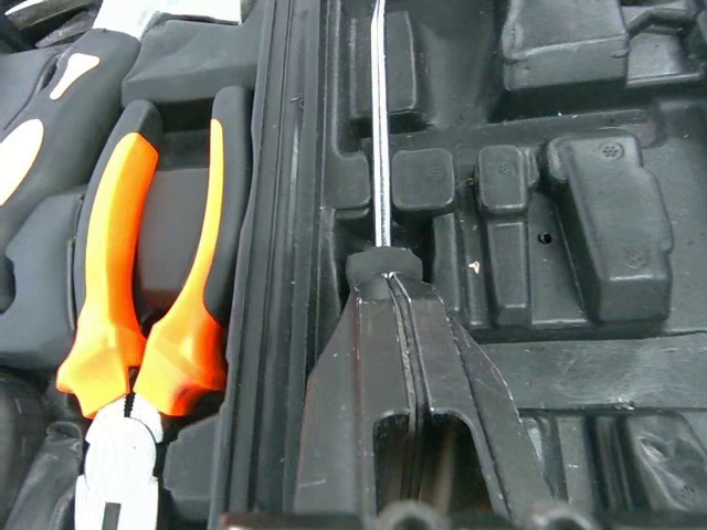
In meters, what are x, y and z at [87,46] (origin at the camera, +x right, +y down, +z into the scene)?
(-0.098, -0.081, 0.160)

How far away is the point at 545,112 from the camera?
135mm

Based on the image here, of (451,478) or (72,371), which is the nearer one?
(451,478)

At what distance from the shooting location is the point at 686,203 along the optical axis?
0.392 feet

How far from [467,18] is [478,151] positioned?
0.060 metres

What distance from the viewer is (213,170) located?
12.8 cm

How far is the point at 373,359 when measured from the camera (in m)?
0.065

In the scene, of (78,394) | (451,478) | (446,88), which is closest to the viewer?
(451,478)

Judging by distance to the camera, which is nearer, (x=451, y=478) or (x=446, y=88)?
(x=451, y=478)

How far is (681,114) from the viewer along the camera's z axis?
0.128 m

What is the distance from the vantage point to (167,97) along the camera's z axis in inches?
5.91

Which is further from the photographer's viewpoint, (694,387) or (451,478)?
(694,387)

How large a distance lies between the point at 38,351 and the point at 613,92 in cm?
18.3

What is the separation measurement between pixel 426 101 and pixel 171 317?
102 millimetres

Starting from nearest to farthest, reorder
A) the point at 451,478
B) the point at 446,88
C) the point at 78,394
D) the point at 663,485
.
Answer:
the point at 451,478 → the point at 663,485 → the point at 78,394 → the point at 446,88

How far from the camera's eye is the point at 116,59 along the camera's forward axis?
0.511 feet

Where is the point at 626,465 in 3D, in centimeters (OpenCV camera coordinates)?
(5.8, 4.2, 9.1)

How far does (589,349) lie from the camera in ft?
0.364

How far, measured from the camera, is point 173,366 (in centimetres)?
10.7

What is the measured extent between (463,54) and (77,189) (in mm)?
134

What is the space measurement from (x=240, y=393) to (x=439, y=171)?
2.99 inches

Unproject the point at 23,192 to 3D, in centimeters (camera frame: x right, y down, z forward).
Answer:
(-10.4, -2.3, 13.7)

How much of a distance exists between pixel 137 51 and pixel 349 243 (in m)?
0.114
